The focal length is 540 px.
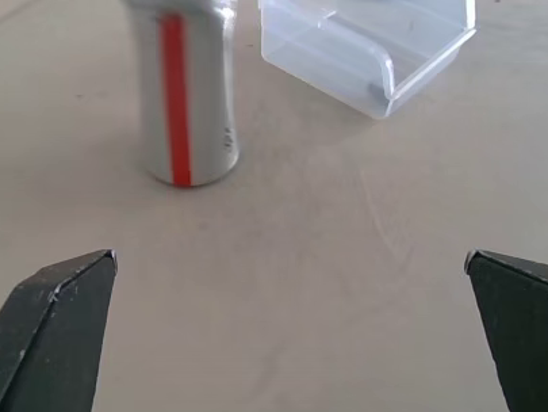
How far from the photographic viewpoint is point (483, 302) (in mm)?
101

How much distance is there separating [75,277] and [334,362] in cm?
14.6

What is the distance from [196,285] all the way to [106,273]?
0.131 meters

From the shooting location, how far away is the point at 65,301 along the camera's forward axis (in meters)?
0.073

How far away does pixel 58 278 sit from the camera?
0.078 meters

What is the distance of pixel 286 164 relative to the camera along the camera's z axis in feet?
0.918

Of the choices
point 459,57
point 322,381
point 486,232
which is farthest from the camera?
point 459,57

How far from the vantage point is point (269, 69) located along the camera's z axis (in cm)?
33.3

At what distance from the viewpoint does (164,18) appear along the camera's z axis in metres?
0.207

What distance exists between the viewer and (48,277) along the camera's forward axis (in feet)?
0.258

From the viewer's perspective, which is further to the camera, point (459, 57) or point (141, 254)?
point (459, 57)

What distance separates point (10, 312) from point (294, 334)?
15.5 centimetres

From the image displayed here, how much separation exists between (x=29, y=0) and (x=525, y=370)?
1.272 feet

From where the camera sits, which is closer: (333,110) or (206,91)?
(206,91)

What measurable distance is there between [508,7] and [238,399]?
360mm

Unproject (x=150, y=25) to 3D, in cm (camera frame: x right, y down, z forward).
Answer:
(-4.8, -7.0, 20.9)

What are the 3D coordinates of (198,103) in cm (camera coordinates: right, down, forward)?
(-3.3, -4.5, 23.6)

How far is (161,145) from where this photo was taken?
0.248 m

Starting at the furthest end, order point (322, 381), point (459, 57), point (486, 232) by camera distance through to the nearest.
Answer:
point (459, 57) → point (486, 232) → point (322, 381)

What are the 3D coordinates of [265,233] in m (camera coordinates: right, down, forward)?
(-0.004, 0.013, 0.248)

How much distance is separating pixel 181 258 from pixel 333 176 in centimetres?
9.1

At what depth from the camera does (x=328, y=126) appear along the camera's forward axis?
30.3 centimetres
